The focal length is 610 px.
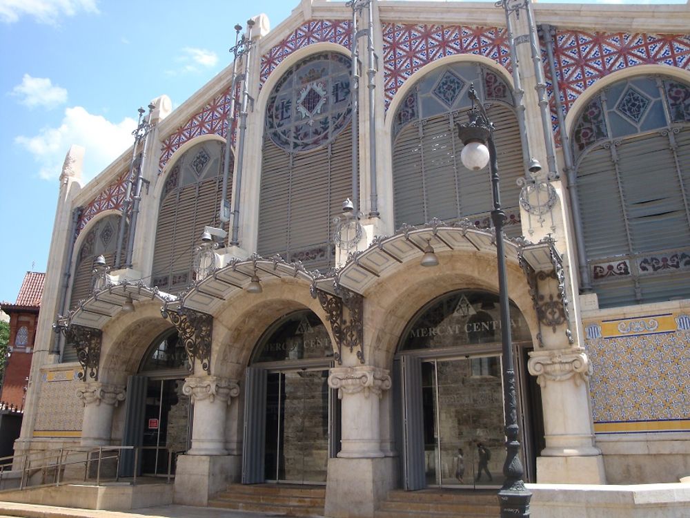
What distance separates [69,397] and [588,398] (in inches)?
572

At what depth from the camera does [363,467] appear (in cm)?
1192

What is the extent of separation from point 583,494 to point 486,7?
1133 centimetres

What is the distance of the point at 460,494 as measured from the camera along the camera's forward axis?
464 inches

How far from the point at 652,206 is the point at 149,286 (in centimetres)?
1179

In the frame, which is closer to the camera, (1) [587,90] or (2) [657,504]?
(2) [657,504]

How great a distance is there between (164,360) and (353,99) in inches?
361

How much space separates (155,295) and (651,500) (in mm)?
11241

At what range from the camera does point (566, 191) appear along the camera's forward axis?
41.1ft

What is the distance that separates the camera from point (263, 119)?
17.5 metres

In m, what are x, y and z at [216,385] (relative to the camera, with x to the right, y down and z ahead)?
(-3.09, 3.02, 14.74)

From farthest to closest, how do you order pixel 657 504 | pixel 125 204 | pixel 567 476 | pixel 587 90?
pixel 125 204 → pixel 587 90 → pixel 567 476 → pixel 657 504

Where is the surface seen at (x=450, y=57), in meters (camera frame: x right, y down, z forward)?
(2.55, -4.85, 14.80)

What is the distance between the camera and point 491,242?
10.9 m

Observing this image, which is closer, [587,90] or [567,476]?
[567,476]

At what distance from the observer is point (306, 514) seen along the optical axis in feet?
41.4

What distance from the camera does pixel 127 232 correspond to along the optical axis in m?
19.2

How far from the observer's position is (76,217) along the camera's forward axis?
68.9 ft

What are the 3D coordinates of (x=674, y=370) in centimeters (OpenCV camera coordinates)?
(554, 188, 1034)

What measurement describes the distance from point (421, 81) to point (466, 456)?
29.1 ft

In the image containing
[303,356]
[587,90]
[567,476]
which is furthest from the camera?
[303,356]

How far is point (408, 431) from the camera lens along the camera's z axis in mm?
13055

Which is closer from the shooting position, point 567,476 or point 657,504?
point 657,504
